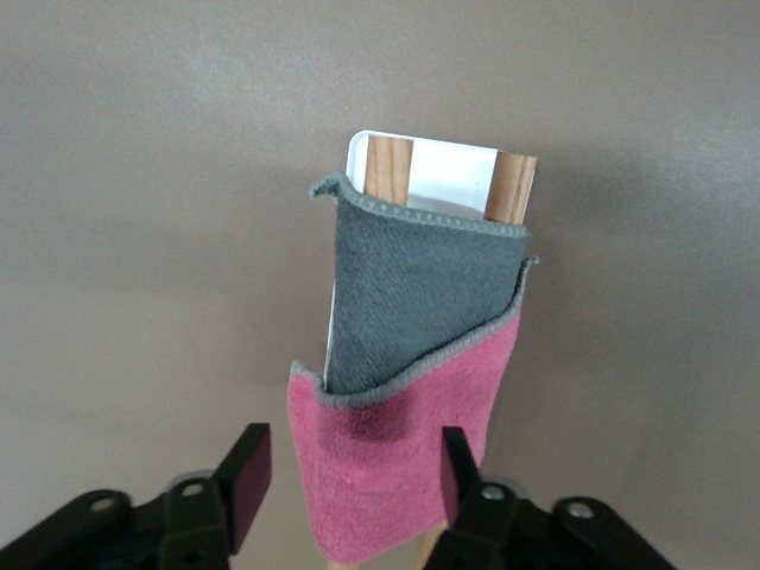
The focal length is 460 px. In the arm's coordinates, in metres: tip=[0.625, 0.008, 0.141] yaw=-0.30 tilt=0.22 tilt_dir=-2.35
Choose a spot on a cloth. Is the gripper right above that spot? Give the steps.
Cloth: at (404, 393)
Going straight down, the gripper lands at: (358, 448)
Gap right in the picture: about 0.017 m
Gap up in the picture: about 0.022 m
Picture right, in the arm's axes = (cos(yaw), sin(yaw)) = (cos(-0.30), sin(-0.30)) = (0.955, -0.296)
Picture up, in the arm's axes = (-sin(yaw), cos(yaw)) = (0.296, 0.955)
Move = gap right * picture right + gap up * picture up = 0.017 * (0.955, -0.296) + 0.022 * (0.296, 0.955) = (0.023, 0.016) m
Goal = tip + move = (0.625, 0.008) + (0.023, 0.016) = (0.648, 0.024) m
Length of the move = sqrt(0.023^2 + 0.016^2) = 0.028 m
Lined up (within 0.02 m)? 0.028 >= 0.02, so no
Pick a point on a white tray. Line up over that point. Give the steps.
White tray: at (445, 177)
Going straight down, the gripper lands at: (358, 448)
Gap right in the picture: about 0.035 m
Gap up in the picture: about 0.094 m
Picture right, in the arm's axes = (cos(yaw), sin(yaw)) = (cos(-0.30), sin(-0.30)) = (0.955, -0.296)
Picture up, in the arm's axes = (-sin(yaw), cos(yaw)) = (0.296, 0.955)
Move = gap right * picture right + gap up * picture up = 0.035 * (0.955, -0.296) + 0.094 * (0.296, 0.955) = (0.061, 0.079) m
Goal = tip + move = (0.625, 0.008) + (0.061, 0.079) = (0.686, 0.087) m
Length of the move = sqrt(0.061^2 + 0.079^2) = 0.100 m
Lined up to begin with (within 0.02 m)? 0.100 >= 0.02, so no
